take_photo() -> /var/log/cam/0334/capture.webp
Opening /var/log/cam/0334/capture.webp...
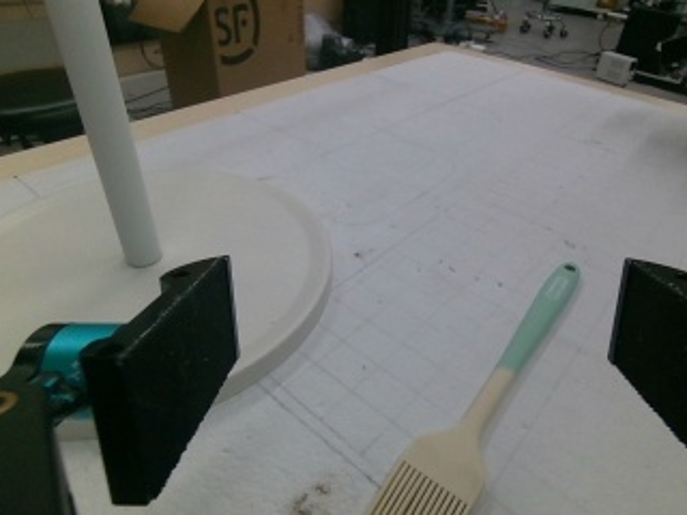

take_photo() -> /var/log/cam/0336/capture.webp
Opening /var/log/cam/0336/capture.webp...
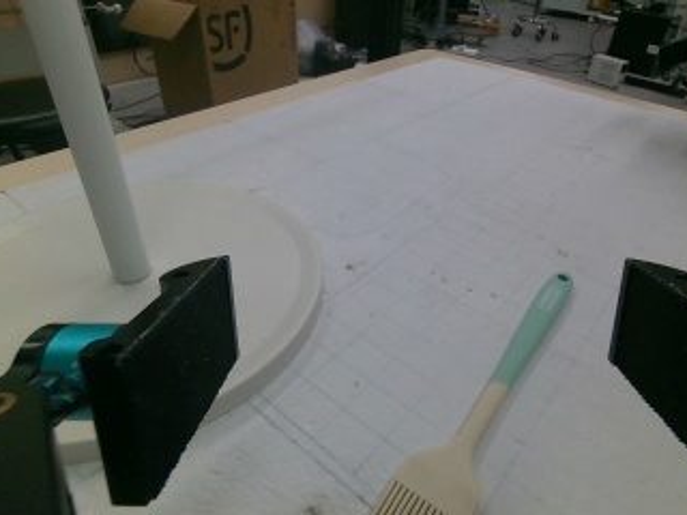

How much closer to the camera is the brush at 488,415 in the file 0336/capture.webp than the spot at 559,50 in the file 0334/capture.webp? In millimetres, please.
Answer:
3425 millimetres
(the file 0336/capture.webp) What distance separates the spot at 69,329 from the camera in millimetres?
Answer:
80 millimetres
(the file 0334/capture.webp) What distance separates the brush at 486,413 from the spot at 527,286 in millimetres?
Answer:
99 millimetres
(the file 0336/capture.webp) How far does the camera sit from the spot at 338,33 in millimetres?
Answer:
3256 millimetres
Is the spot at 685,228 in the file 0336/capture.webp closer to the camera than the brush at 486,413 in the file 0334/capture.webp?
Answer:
No
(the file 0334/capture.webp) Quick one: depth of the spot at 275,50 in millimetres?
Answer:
1943 millimetres
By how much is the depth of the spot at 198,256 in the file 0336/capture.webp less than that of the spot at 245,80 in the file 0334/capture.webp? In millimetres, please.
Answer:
1579 millimetres
